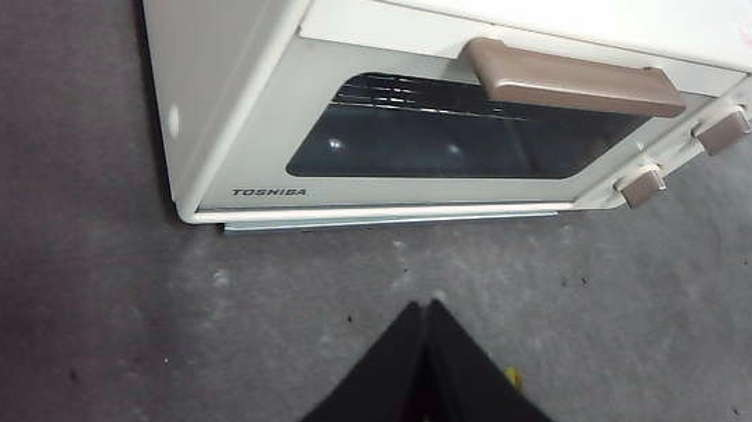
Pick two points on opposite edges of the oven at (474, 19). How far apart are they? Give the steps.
Real size ~ 38.8 cm
Edge pixels: (147, 35), (751, 7)
Size in the image = sqrt((751 - 147)**2 + (35 - 7)**2) = 605 px
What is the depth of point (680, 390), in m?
0.497
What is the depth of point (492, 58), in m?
0.263
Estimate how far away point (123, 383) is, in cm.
29.8
